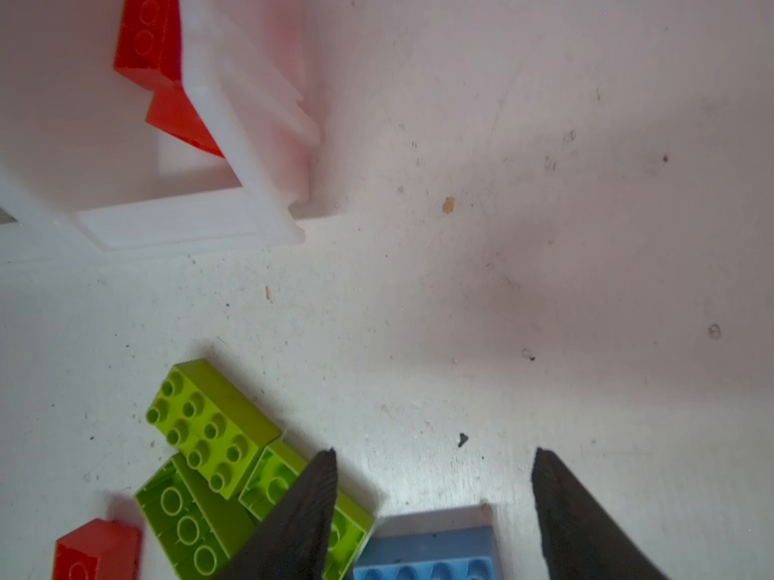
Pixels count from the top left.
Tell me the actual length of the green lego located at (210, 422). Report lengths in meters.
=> Approx. 0.064 m.
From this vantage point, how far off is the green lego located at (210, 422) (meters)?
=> Approx. 0.167 m.
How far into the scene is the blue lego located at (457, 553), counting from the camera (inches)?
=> Approx. 5.8 in.
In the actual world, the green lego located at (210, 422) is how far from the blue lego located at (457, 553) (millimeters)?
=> Approx. 130 mm.
